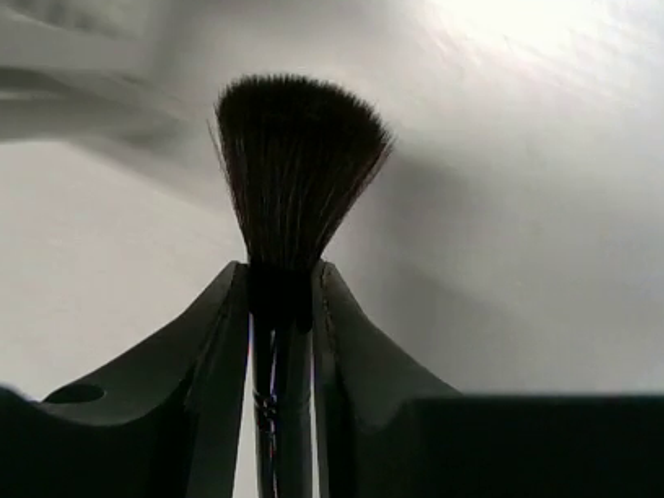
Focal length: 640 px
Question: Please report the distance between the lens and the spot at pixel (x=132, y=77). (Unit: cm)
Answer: 22.6 centimetres

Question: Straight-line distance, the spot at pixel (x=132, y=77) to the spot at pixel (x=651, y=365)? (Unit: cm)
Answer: 20.4 centimetres

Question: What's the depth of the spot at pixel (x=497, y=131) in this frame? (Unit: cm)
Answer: 20.6 centimetres

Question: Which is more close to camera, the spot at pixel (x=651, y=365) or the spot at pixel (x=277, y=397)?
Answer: the spot at pixel (x=277, y=397)

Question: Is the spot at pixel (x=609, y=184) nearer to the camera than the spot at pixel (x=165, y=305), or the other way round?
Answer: the spot at pixel (x=609, y=184)

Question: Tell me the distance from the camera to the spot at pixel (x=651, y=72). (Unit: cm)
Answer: 19.1 centimetres

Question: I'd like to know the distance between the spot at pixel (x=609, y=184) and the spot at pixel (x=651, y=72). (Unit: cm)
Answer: 3.6 centimetres

